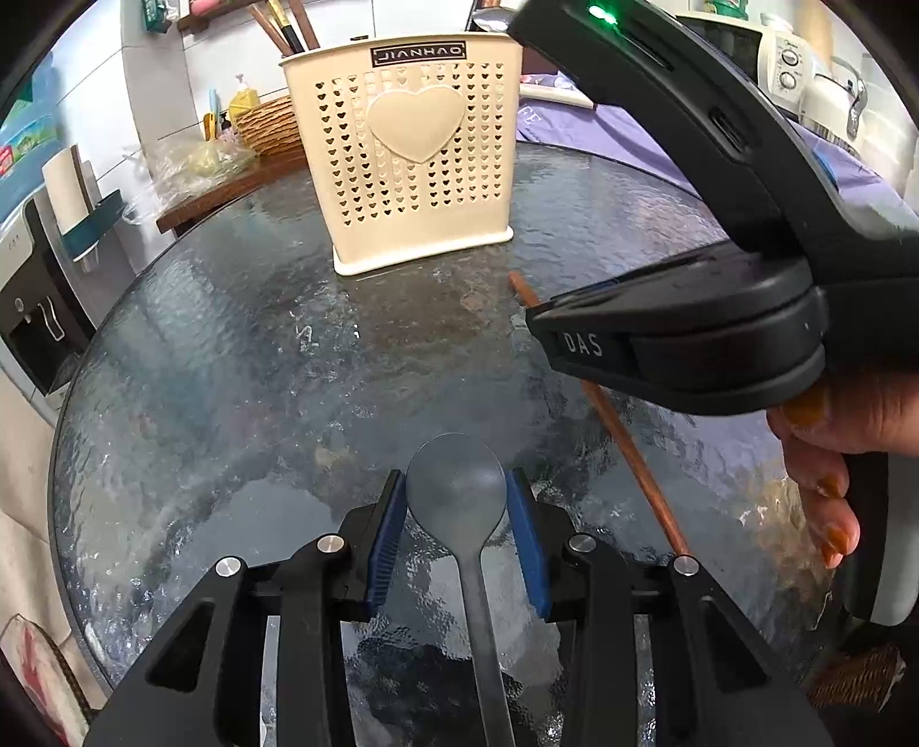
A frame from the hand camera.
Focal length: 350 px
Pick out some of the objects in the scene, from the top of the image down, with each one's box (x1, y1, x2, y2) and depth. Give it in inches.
1. cream plastic basket: [281, 33, 522, 275], 6.6 in
2. wicker basket: [235, 95, 303, 156], 20.0 in

